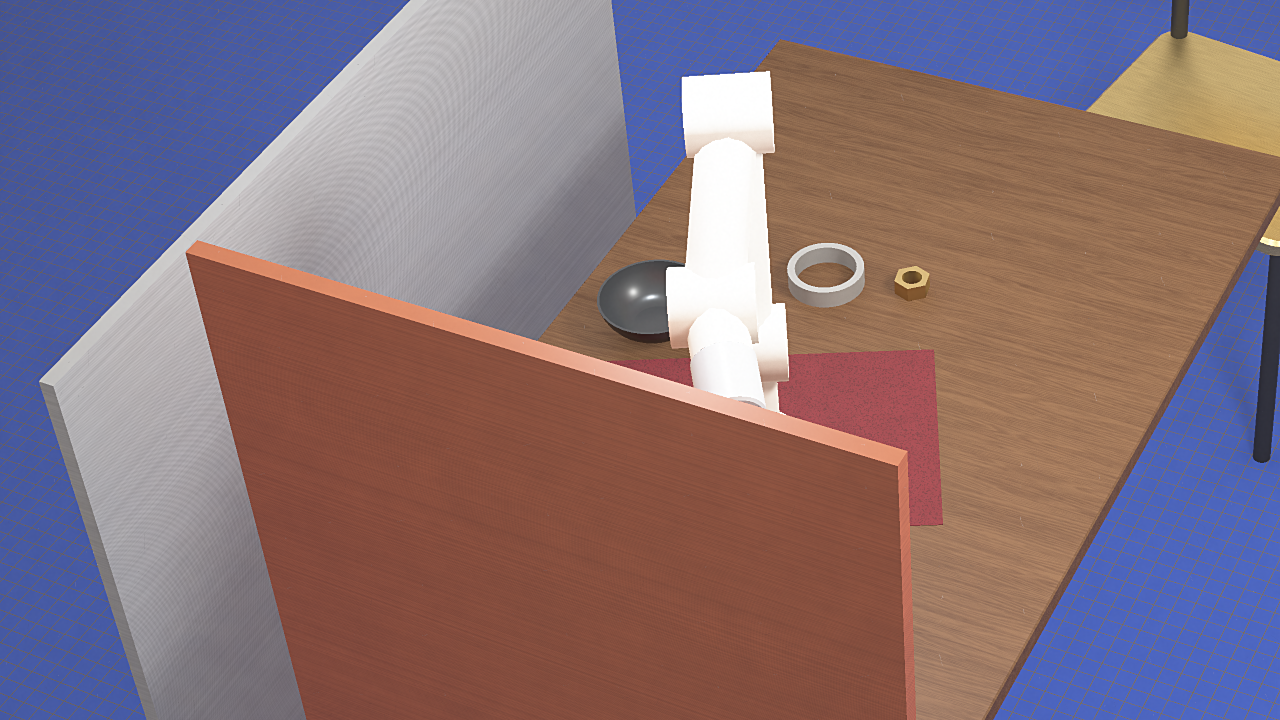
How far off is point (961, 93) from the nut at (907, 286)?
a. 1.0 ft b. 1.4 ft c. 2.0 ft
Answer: b.
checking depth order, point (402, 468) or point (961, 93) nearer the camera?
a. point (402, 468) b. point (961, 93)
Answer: a.
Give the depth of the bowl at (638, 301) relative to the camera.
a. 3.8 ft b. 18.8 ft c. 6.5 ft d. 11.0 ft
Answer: d.
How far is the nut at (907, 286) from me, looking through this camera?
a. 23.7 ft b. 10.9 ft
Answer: b.
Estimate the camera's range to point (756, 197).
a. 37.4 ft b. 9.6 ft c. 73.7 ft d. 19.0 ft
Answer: b.
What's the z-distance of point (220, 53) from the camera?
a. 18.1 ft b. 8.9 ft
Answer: a.
